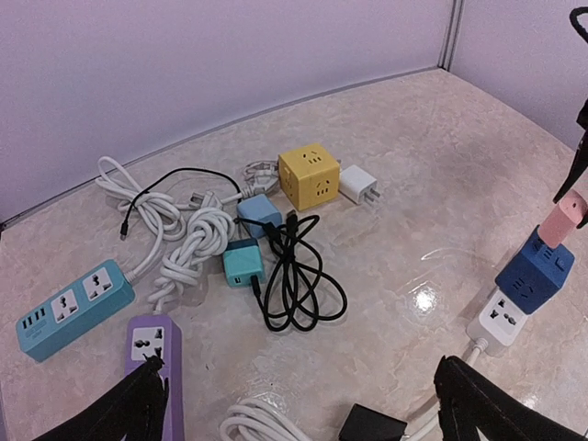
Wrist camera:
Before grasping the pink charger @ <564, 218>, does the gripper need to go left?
No
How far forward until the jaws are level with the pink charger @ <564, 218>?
0.134 metres
